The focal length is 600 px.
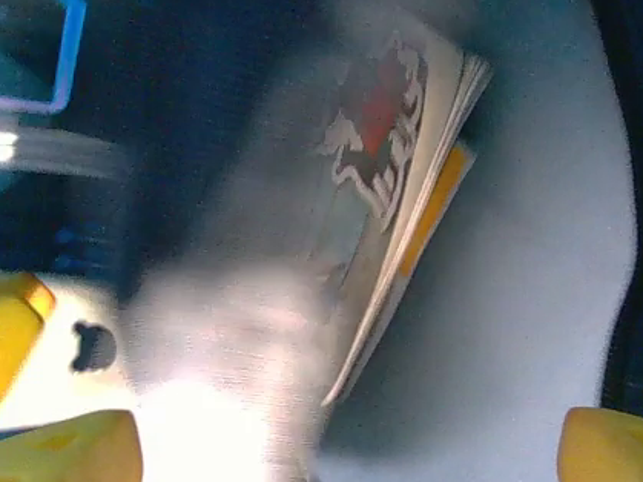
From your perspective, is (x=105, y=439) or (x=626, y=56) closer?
(x=105, y=439)

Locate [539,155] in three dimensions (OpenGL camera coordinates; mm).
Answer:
(83, 33, -226)

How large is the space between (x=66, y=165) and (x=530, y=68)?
74.1cm

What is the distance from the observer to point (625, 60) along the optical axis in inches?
8.03

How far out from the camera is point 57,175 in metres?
0.830

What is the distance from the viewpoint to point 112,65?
69.1 centimetres

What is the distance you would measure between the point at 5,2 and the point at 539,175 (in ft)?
1.876

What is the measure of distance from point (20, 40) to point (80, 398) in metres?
0.384

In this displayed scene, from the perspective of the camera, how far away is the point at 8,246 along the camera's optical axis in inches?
30.66

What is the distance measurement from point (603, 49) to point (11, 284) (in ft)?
0.728

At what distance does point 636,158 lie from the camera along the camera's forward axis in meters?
0.201

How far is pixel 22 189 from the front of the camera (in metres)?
0.806

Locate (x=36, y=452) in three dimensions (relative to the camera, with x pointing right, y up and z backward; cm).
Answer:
(-3.7, -2.7, -7.9)

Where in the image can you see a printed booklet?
(399, 166)

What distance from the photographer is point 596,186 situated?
212mm

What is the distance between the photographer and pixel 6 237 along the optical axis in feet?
2.564
